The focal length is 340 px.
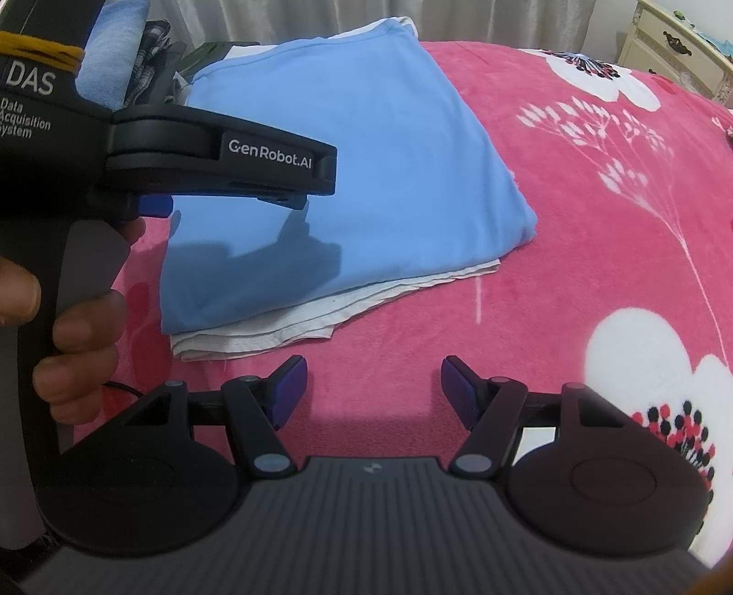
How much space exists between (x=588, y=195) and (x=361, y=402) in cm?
24.0

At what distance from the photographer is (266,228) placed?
230 mm

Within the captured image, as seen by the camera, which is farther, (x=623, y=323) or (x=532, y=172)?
(x=532, y=172)

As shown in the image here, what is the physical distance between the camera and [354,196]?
232 mm

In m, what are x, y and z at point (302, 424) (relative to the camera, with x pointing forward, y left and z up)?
(0.184, 0.042, -0.078)

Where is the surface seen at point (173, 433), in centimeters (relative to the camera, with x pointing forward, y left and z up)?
(6.0, 4.4, -3.1)

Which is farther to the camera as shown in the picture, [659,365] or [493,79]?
[493,79]

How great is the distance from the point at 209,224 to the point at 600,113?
421 millimetres

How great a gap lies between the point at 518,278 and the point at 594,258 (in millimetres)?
68

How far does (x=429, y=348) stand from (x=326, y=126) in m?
0.195

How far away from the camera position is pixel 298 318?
8.32 inches

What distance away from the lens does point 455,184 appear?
0.755 feet

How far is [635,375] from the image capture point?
183mm

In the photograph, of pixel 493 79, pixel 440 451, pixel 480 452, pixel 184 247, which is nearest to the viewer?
pixel 480 452

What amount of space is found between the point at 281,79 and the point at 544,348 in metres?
0.338

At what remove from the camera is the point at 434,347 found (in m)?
0.199

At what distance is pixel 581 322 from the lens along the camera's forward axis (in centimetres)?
20.0

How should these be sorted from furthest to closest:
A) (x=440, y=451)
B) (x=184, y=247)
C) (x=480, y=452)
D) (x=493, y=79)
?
(x=493, y=79) > (x=184, y=247) > (x=440, y=451) > (x=480, y=452)

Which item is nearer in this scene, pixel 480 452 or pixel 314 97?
pixel 480 452

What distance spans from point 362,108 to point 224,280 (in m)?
0.180

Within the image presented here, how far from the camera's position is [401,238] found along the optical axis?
22.2 centimetres

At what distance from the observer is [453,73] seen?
1.068 feet

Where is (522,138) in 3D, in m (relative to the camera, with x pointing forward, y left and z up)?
(0.269, -0.135, 0.139)
